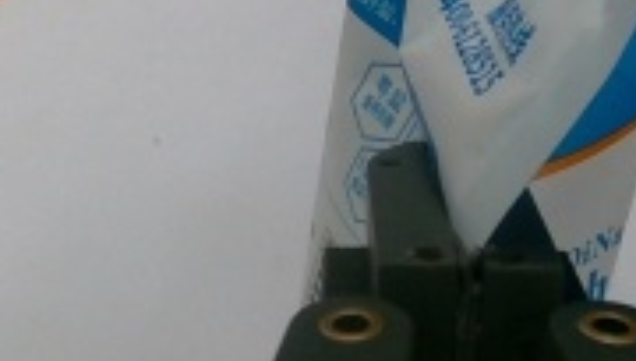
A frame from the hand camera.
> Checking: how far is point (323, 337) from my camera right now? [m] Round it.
Roughly 0.08 metres from the viewpoint.
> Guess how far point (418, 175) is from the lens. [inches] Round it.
Maybe 5 inches.
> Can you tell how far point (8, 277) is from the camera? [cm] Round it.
28 centimetres, roughly.
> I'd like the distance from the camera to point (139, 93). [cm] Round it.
The camera is 34 centimetres from point (139, 93).
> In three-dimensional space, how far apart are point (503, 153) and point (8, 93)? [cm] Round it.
29 centimetres
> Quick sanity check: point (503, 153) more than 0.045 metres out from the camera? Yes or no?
Yes.
